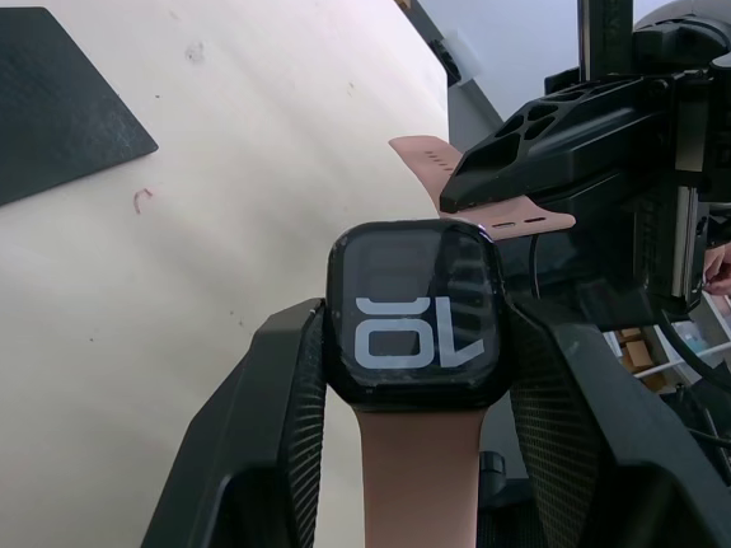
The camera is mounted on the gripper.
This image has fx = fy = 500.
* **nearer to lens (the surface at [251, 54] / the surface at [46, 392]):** The surface at [46, 392]
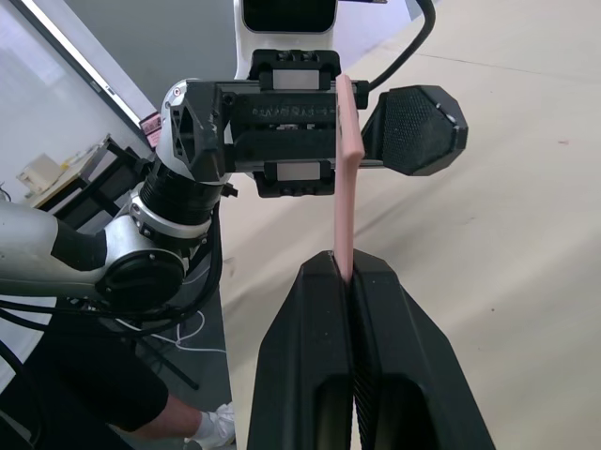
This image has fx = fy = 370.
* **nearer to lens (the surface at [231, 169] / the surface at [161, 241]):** The surface at [231, 169]
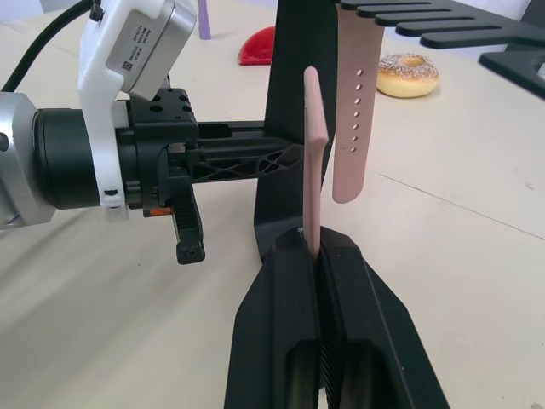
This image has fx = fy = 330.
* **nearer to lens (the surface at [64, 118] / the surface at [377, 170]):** The surface at [64, 118]
